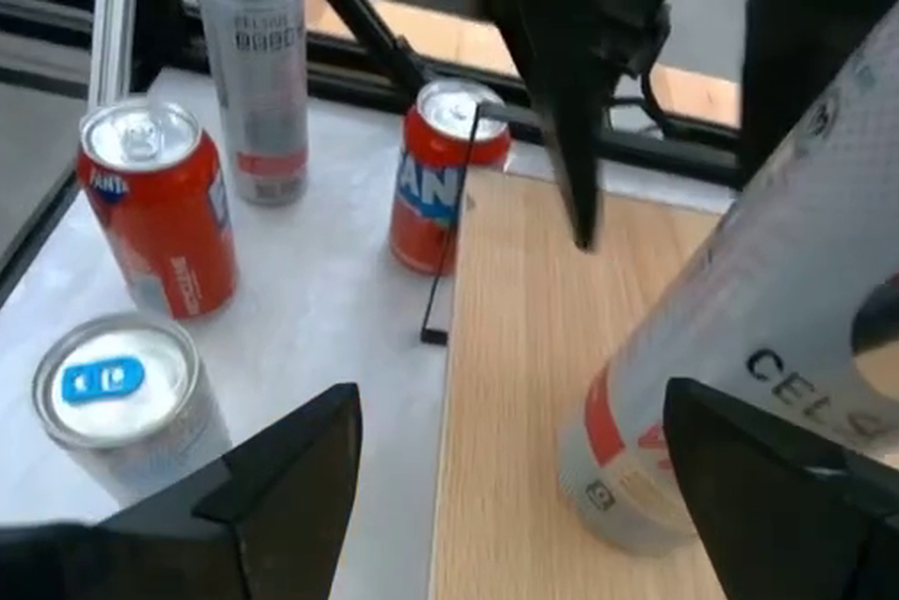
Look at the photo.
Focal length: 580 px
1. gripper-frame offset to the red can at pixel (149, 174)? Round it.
left: 6 inches; up: 1 inch; forward: 7 inches
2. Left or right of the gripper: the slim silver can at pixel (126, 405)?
left
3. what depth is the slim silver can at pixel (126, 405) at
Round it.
7 inches
